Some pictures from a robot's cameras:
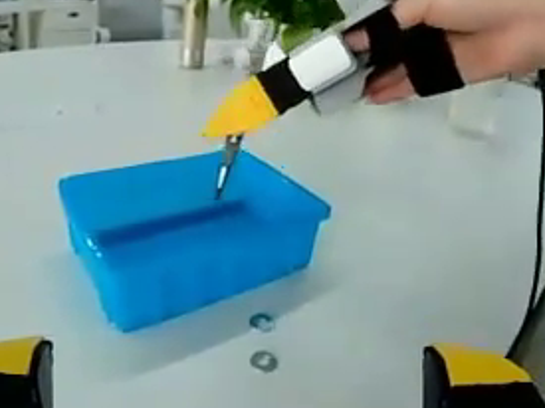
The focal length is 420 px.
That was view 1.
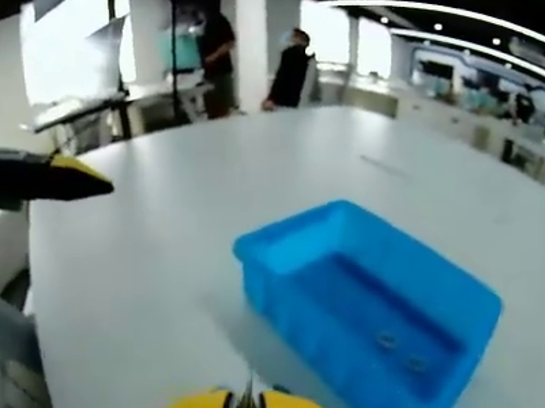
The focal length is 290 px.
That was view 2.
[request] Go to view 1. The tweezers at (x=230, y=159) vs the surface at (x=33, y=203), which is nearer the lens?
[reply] The tweezers at (x=230, y=159)
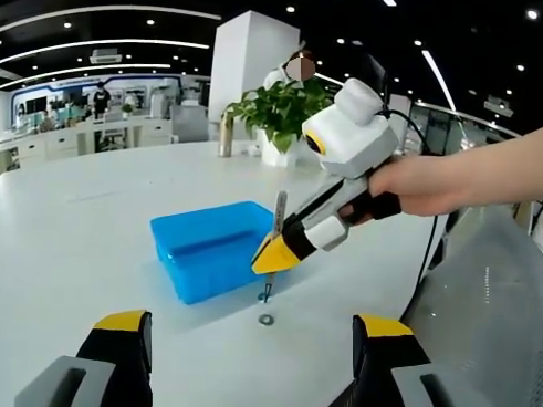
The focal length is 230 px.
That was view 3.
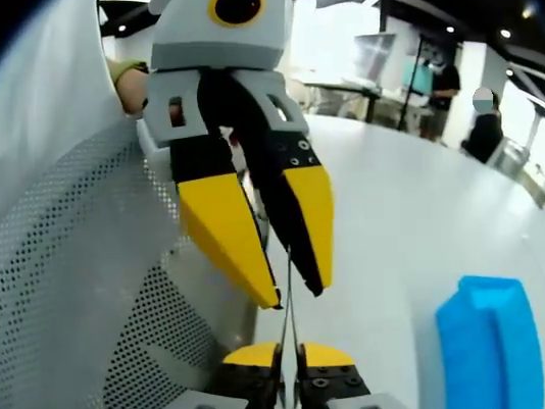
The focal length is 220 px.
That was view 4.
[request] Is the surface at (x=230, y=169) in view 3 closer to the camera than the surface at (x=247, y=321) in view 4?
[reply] No
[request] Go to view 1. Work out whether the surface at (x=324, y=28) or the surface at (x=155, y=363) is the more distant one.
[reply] The surface at (x=324, y=28)
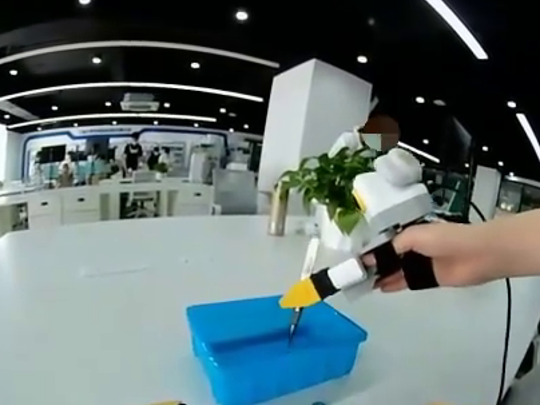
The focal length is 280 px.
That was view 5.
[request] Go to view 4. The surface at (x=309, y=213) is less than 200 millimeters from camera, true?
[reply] Yes
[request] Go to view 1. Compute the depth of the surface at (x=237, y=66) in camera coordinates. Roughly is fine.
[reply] About 936 millimeters
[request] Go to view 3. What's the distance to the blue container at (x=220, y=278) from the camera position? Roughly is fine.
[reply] About 237 millimeters
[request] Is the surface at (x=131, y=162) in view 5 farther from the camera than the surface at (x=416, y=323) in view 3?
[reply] Yes
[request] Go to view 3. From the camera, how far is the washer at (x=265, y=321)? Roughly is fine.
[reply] About 224 millimeters
